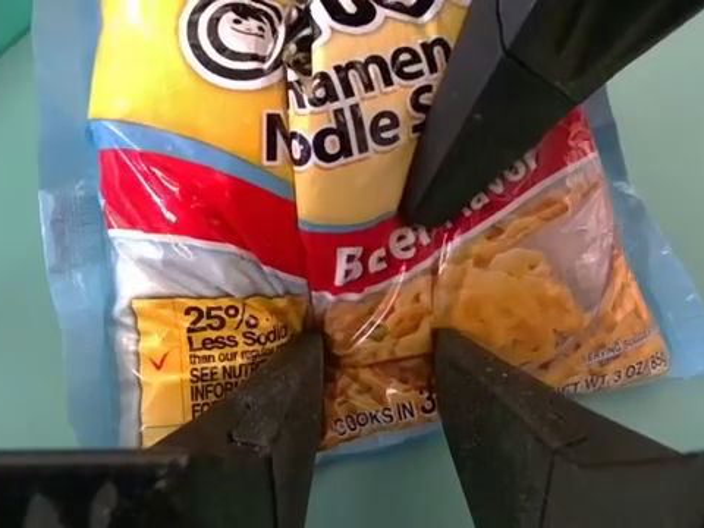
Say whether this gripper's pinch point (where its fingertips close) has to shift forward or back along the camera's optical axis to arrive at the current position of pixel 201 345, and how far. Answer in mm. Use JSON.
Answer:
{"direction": "back", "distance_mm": 26}

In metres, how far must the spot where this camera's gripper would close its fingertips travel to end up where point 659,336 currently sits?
0.07

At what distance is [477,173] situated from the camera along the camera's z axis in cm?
8.6

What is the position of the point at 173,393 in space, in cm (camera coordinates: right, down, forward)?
(-3.1, 2.3, 8.2)

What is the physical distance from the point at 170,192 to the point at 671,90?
15.0cm

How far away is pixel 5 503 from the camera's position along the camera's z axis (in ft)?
0.12

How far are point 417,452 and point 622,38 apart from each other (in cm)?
9.4

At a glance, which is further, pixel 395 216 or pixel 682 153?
pixel 682 153

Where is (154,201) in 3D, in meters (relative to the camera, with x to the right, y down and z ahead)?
(-0.034, -0.011, 0.082)

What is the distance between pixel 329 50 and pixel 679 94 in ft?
0.40

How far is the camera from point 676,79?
0.15 meters

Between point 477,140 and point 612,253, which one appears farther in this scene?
point 612,253

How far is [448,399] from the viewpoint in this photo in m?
0.09

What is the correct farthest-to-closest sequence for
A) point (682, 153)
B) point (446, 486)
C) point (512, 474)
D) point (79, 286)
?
point (682, 153) > point (446, 486) > point (79, 286) > point (512, 474)

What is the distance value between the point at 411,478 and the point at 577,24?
3.91 inches

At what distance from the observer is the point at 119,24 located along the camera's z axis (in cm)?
8.0

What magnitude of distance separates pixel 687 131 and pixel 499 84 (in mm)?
101

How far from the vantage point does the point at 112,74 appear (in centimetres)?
8.0

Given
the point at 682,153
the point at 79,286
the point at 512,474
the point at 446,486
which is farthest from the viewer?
the point at 682,153

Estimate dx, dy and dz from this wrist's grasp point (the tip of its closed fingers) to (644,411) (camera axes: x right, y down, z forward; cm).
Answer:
(6.7, 1.7, 1.0)

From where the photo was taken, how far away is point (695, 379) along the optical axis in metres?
0.12

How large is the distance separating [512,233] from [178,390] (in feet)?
0.24

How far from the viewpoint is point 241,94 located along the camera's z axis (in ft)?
0.27

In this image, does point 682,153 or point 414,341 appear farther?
point 682,153

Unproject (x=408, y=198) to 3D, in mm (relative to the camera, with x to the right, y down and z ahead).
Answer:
(11, -12, 91)

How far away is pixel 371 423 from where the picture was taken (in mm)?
98

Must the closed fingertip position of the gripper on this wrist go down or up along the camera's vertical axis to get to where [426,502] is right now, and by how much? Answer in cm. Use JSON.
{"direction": "down", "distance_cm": 3.7}
